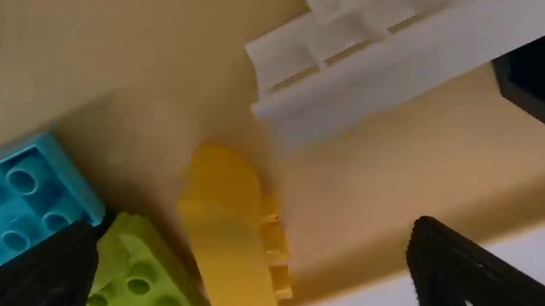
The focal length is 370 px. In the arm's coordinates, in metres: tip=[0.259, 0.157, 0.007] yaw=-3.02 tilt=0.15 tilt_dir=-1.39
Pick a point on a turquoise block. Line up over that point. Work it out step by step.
Turquoise block: at (13, 206)
Spot straight below the gripper: (253, 227)
Gap right in the picture ≈ -0.075 m
Gap up in the picture ≈ -0.003 m
Picture right, in the arm's axes = (cos(yaw), sin(yaw)) = (cos(-3.02), sin(-3.02)) = (-0.993, -0.121)
Picture up, in the arm's axes = (-sin(yaw), cos(yaw)) = (0.121, -0.993)
Move = gap right · picture right + gap up · picture up = -0.075 · (-0.993, -0.121) + (-0.003) · (0.121, -0.993) = (0.074, 0.012) m
New position = tip + move = (0.259, 0.157) + (0.074, 0.012) = (0.333, 0.169) m
Length of the move = √(0.074² + 0.012²) = 0.075 m
Lined up to begin with (within 0.02 m)? 0.075 ≥ 0.02, so no
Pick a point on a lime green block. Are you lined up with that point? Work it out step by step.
Lime green block: at (142, 277)
Spot straight below the gripper: (253, 227)
Gap right in the picture ≈ -0.036 m
Gap up in the picture ≈ -0.027 m
Picture right, in the arm's axes = (cos(yaw), sin(yaw)) = (cos(-3.02), sin(-3.02)) = (-0.993, -0.121)
Picture up, in the arm's axes = (-sin(yaw), cos(yaw)) = (0.121, -0.993)
Move = gap right · picture right + gap up · picture up = -0.036 · (-0.993, -0.121) + (-0.027) · (0.121, -0.993) = (0.032, 0.031) m
New position = tip + move = (0.259, 0.157) + (0.032, 0.031) = (0.291, 0.188) m
Length of the move = √(0.032² + 0.031²) = 0.045 m
Lined up (within 0.02 m)? 0.045 ≥ 0.02, so no
